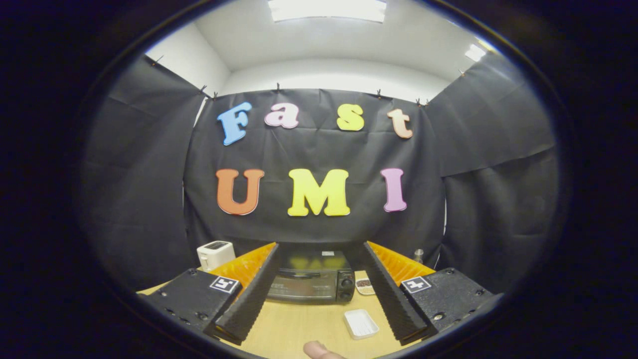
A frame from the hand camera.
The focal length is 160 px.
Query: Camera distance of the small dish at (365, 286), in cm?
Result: 53.8cm
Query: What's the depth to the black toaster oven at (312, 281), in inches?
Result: 19.3in
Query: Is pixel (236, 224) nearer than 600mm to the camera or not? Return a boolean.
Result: false
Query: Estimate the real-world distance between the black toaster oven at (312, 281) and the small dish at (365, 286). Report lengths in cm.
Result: 24.9cm
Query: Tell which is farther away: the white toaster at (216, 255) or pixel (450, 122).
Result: pixel (450, 122)
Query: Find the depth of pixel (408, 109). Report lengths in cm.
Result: 106.8cm
